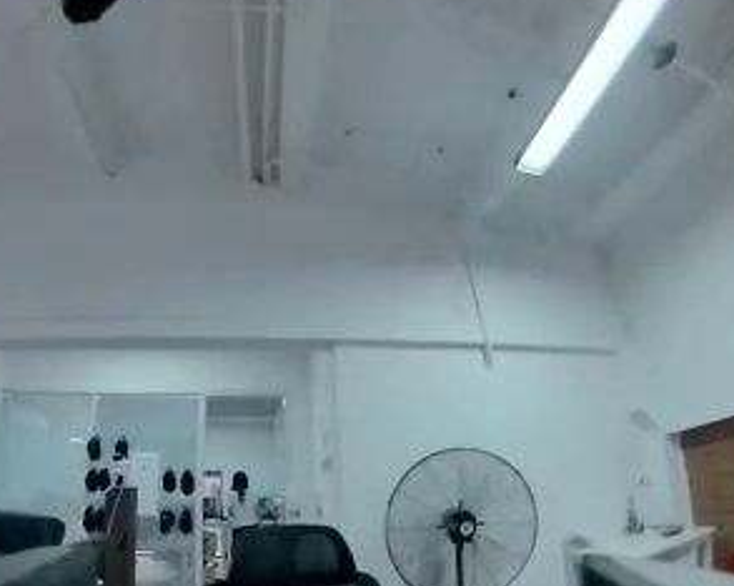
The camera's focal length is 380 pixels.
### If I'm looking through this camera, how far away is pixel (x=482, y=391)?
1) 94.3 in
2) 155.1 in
1

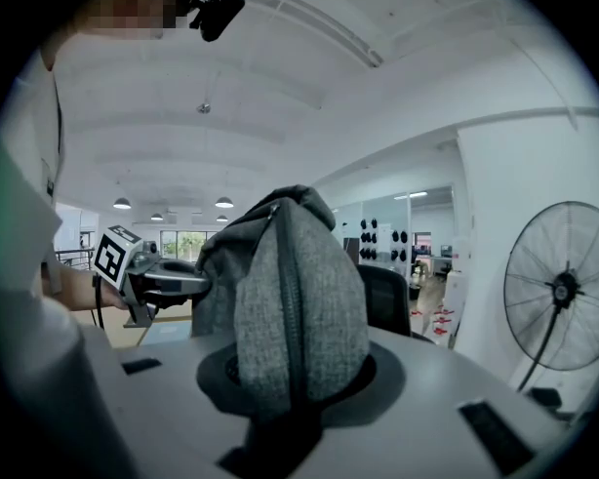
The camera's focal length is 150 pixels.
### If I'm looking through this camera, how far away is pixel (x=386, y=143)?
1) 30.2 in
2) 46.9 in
2

